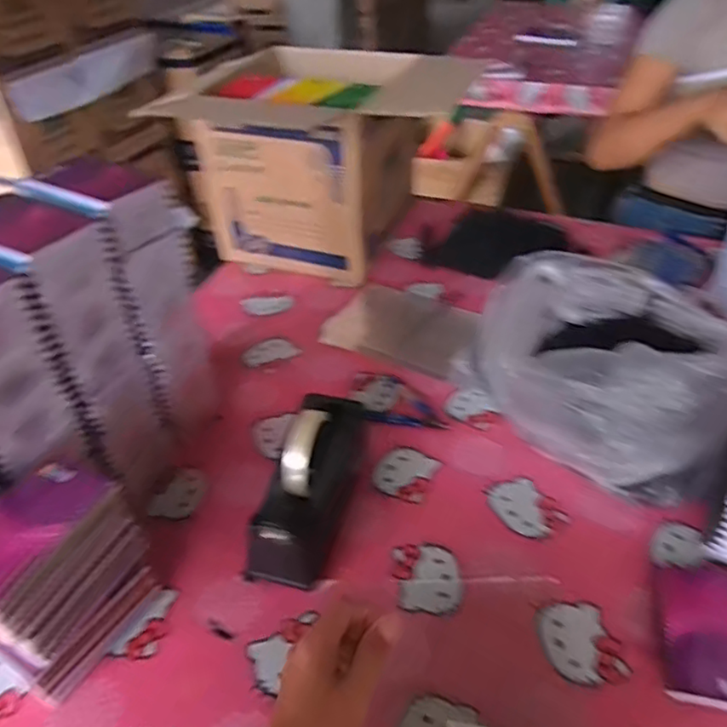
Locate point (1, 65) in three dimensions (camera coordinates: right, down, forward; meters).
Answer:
(-1.008, -0.830, 1.730)

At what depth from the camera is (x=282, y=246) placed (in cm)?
116.3

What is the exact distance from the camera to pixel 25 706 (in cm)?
58.1

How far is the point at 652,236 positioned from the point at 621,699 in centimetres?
87.2

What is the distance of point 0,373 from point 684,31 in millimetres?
1179

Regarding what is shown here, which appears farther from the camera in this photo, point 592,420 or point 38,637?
point 592,420

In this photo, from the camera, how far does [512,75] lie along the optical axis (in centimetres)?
216.1

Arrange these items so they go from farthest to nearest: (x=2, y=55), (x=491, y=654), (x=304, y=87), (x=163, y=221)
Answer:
(x=2, y=55) > (x=304, y=87) > (x=163, y=221) > (x=491, y=654)

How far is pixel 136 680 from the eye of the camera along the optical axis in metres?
0.597

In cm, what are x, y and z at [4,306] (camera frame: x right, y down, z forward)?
(-29.6, -4.7, 51.3)

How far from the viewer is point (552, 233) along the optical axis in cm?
125.4

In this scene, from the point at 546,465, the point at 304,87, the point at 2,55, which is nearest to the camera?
the point at 546,465

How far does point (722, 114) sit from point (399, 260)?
540 mm

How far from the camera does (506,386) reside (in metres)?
0.783

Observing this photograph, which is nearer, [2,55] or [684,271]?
[684,271]

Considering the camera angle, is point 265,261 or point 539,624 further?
point 265,261

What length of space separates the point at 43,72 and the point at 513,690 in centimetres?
206.8

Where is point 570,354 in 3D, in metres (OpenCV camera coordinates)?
(0.241, -0.010, 0.722)

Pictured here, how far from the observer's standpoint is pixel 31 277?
540 mm

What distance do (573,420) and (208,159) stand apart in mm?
766

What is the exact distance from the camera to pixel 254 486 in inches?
29.82

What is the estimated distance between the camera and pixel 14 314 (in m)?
0.525

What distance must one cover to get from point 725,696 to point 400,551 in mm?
325
